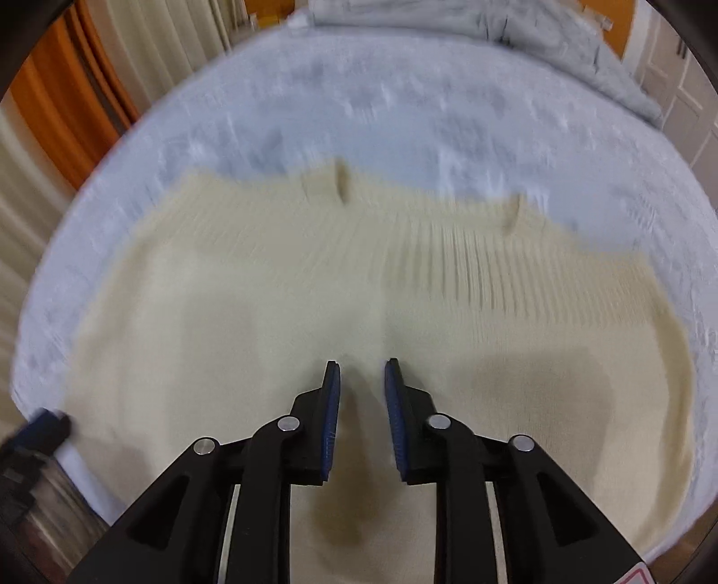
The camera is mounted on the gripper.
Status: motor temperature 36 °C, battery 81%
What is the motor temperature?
36 °C
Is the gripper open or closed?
The gripper is slightly open, with a gap between its fingers.
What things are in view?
A cream knit garment on a pale patterned bedspread, crumpled grey fabric, orange and cream drapery, pale panelled doors and a black gripper.
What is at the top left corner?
Orange and cream curtain-like fabric
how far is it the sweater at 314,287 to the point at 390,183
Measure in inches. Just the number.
4.3
